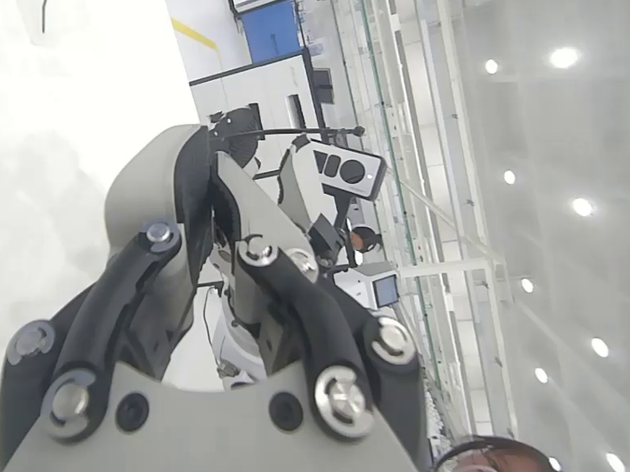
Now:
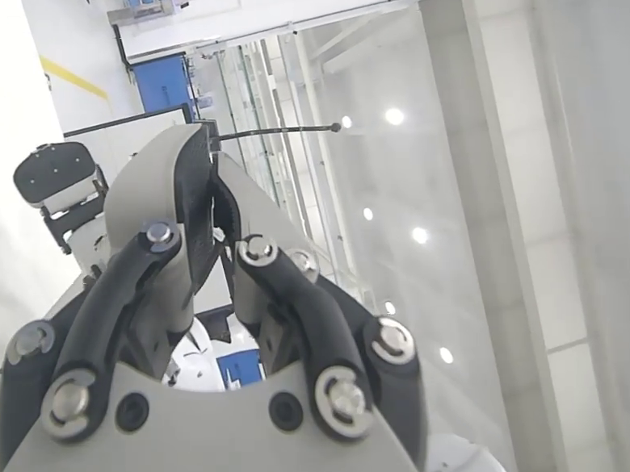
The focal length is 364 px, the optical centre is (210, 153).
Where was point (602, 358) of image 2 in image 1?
out of view
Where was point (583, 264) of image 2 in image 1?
out of view
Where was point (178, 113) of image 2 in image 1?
[295, 60]
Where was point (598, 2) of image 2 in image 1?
out of view
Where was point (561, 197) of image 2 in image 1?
out of view
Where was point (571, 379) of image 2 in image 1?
out of view
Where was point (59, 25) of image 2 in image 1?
out of view
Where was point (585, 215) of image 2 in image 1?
out of view
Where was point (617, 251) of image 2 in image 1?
out of view
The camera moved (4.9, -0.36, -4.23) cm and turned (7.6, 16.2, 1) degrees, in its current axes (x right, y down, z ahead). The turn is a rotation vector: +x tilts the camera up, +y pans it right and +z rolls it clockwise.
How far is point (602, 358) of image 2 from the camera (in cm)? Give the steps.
In image 1: out of view, so can't triangulate
Depth by eye ≈ 245.1 cm
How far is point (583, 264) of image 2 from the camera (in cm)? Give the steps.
In image 1: out of view, so can't triangulate
Depth by eye ≈ 245.7 cm
